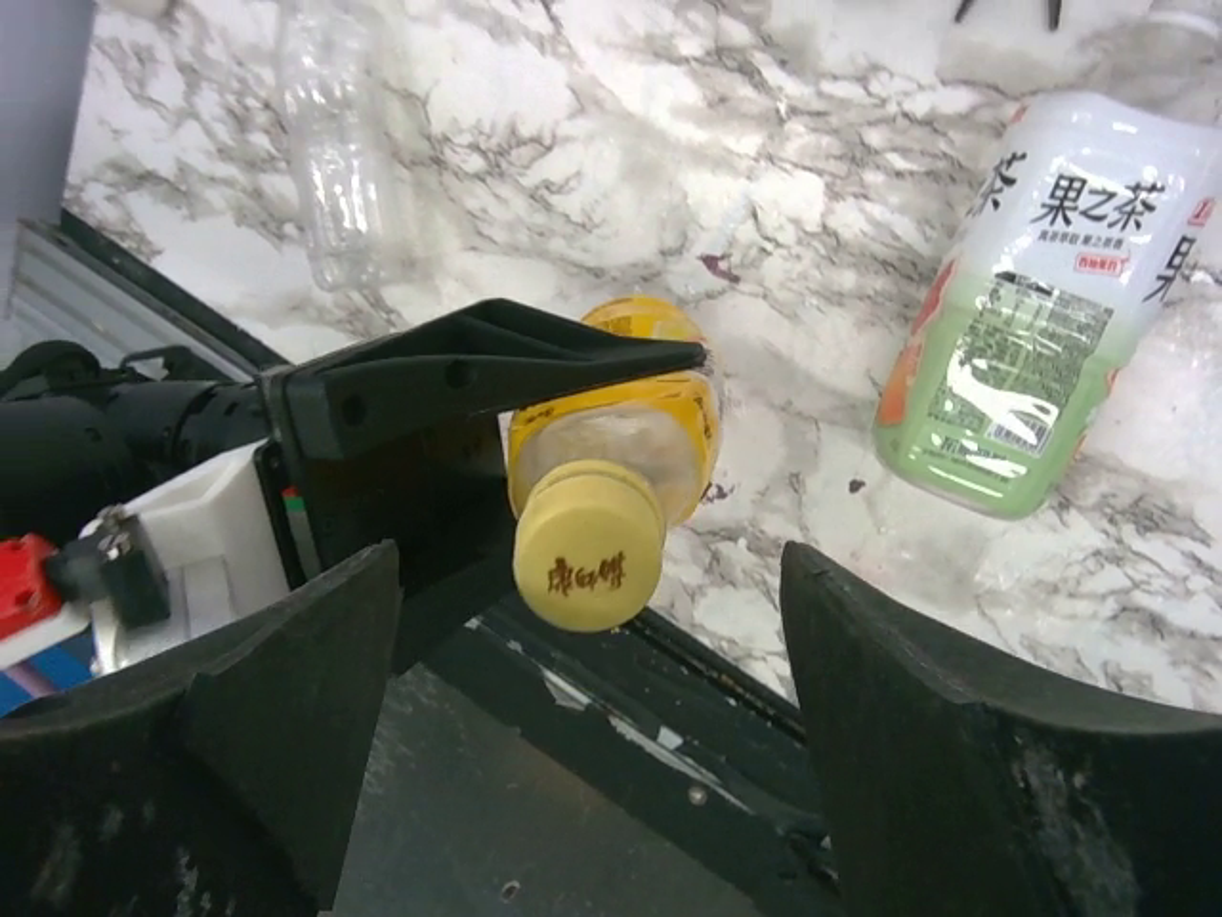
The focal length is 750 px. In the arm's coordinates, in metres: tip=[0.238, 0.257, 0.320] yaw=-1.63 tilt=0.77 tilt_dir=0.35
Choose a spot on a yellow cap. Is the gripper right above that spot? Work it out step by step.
Yellow cap: at (592, 526)
Spot straight below the gripper: (587, 562)
Offset right in the picture: about 0.003 m
Offset up in the picture: about 0.008 m
Picture right, in the arm's axes = (cos(yaw), sin(yaw)) = (cos(-1.63), sin(-1.63)) = (-0.059, -0.998)
Picture up, in the arm's axes = (-sin(yaw), cos(yaw)) = (0.998, -0.059)
Move = offset right * picture right + offset up * picture up = 0.003 * (-0.059, -0.998) + 0.008 * (0.998, -0.059) = (0.008, -0.003) m
Target = tip + move = (0.238, 0.257) + (0.008, -0.003) = (0.246, 0.254) m
Length of the move = sqrt(0.008^2 + (-0.003)^2) = 0.009 m
Lined up (within 0.02 m)? 0.009 < 0.02, so yes
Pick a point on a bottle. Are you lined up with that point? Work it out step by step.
Bottle: at (659, 447)
Spot straight below the gripper: (587, 562)
Offset right in the picture: about -0.001 m
Offset up in the picture: about 0.016 m
Picture right, in the arm's axes = (cos(yaw), sin(yaw)) = (cos(-1.63), sin(-1.63)) = (-0.059, -0.998)
Picture up, in the arm's axes = (-sin(yaw), cos(yaw)) = (0.998, -0.059)
Move = offset right * picture right + offset up * picture up = -0.001 * (-0.059, -0.998) + 0.016 * (0.998, -0.059) = (0.016, 0.000) m
Target = tip + move = (0.238, 0.257) + (0.016, 0.000) = (0.254, 0.257) m
Length of the move = sqrt(0.016^2 + 0.000^2) = 0.016 m
Lined up (within 0.02 m)? 0.016 < 0.02, so yes
